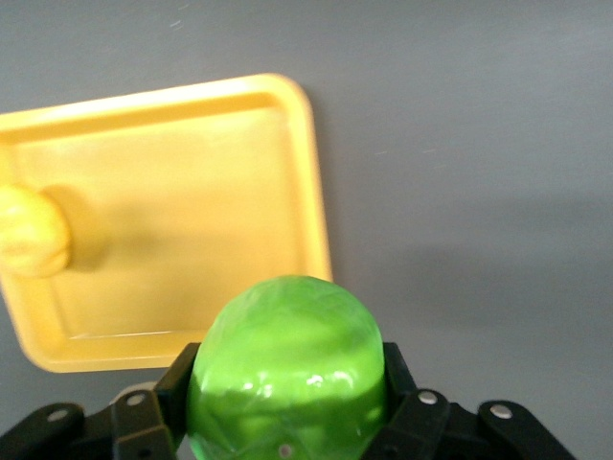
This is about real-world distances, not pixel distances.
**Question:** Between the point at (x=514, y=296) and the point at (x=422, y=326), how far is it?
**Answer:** approximately 9.4 centimetres

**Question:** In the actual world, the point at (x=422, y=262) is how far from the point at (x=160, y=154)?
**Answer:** approximately 27.4 centimetres

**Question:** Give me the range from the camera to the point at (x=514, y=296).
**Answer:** approximately 36.3 centimetres

